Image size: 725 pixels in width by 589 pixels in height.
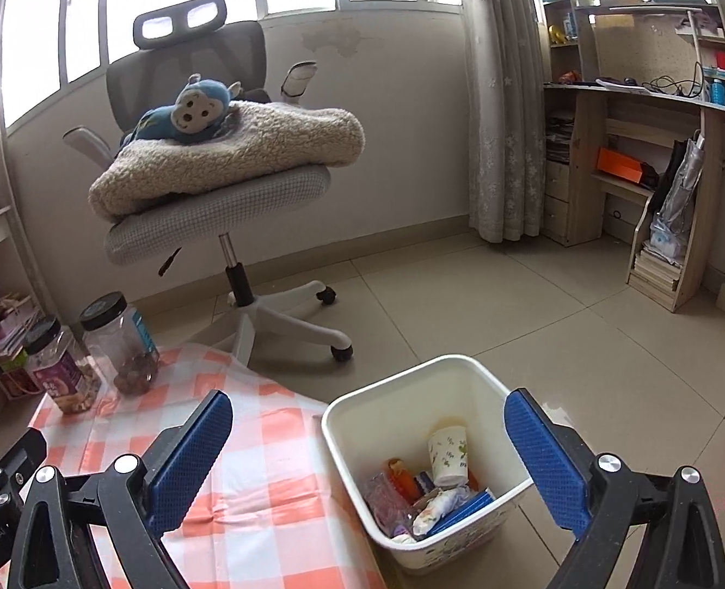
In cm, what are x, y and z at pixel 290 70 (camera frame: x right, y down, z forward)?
(-16.3, -50.4, 62.1)

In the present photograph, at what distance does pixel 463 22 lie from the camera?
944mm

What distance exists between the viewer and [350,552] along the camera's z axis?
0.835 ft

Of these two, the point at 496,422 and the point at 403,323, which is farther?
the point at 403,323

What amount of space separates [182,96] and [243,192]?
25.0 centimetres

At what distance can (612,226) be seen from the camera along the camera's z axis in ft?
4.322

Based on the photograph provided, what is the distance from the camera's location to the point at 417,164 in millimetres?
1349

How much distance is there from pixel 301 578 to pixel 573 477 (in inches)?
11.26

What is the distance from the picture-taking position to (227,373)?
1.676 feet

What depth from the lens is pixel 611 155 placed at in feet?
3.437

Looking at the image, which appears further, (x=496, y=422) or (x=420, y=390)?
(x=420, y=390)

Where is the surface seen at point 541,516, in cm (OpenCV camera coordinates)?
(31.3, 39.1, 43.2)

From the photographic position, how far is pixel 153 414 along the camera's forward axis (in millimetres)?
420

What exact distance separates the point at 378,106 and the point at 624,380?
4.166 ft

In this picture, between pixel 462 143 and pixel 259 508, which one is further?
pixel 462 143

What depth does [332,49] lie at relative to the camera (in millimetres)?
1042

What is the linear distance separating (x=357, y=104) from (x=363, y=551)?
135.7 centimetres

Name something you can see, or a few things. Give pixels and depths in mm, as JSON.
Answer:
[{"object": "wrappers", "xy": [432, 508], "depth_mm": 404}]
